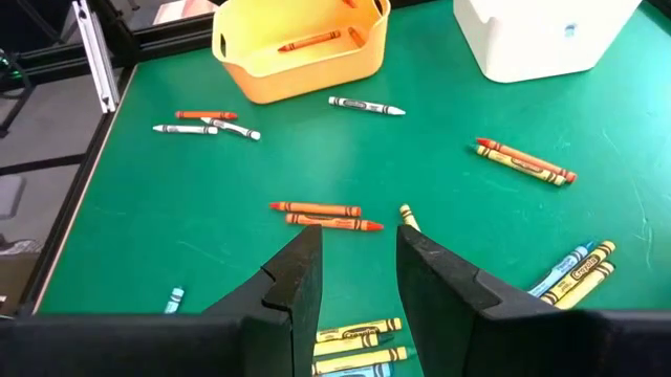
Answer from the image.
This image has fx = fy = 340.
If the camera image were accidentally flipped horizontally twice, which side of the gripper would the yellow-green crayon near [604, 268] be on, right or left?
[A] left [B] right
Answer: B
Looking at a see-through print of this image from behind, is the yellowish crayon near [385, 325] to the left or right of the yellow-green crayon near [604, 268]?
[A] right [B] left
Answer: A
